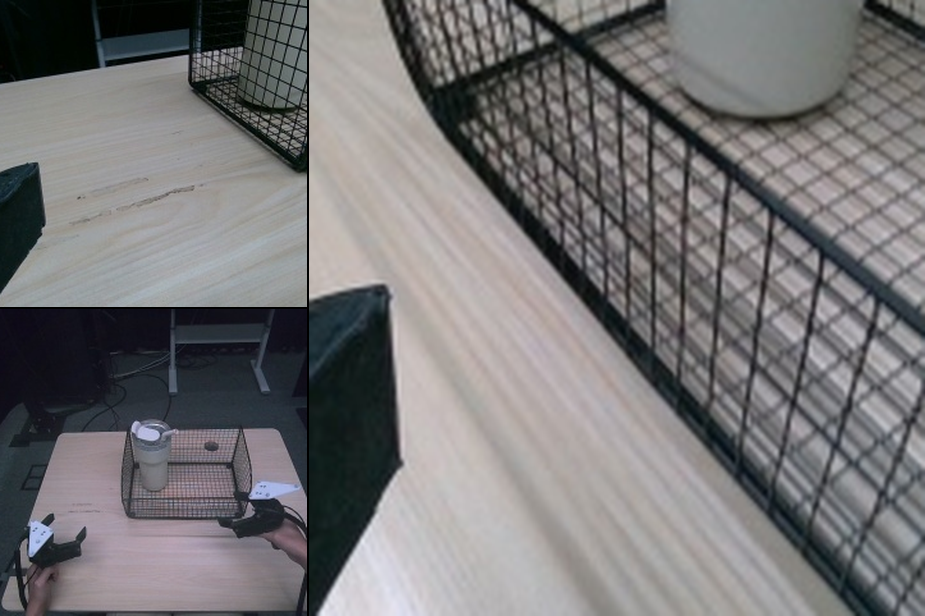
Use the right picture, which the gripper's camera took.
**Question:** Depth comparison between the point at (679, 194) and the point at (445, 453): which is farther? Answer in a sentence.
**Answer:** The point at (679, 194) is farther.

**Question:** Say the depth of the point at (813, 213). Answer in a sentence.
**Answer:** The camera is 28.5 cm from the point at (813, 213).

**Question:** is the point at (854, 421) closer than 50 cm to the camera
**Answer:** yes

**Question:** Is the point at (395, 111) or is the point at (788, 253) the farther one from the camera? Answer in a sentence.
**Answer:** The farther one is the point at (395, 111).

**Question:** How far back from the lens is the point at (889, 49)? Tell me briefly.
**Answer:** About 35.3 cm from the camera.

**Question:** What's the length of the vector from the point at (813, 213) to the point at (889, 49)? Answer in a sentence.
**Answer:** That's roughly 12.1 cm.

